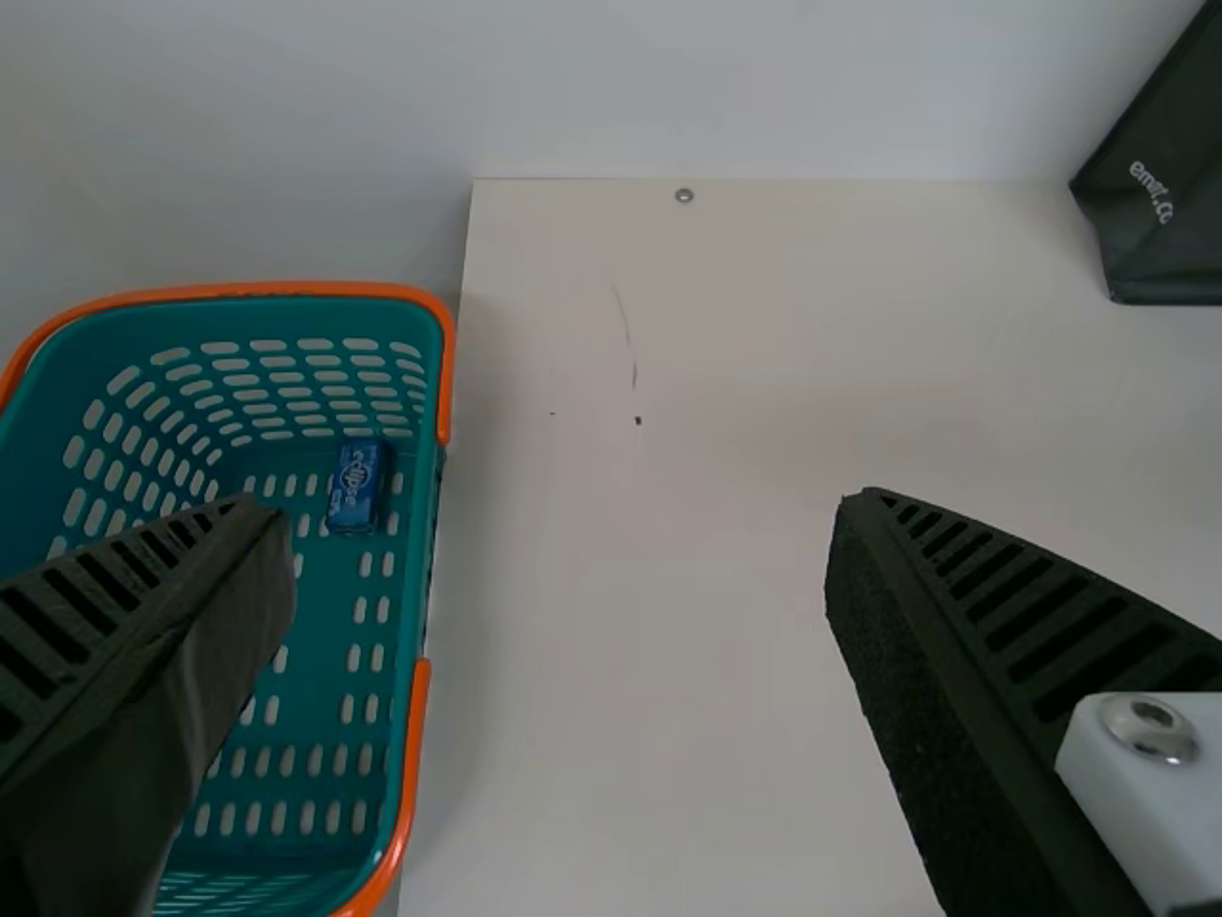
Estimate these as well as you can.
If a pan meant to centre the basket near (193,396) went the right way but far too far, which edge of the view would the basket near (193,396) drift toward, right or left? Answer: Right
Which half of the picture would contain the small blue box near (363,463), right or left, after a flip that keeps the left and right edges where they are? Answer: Left
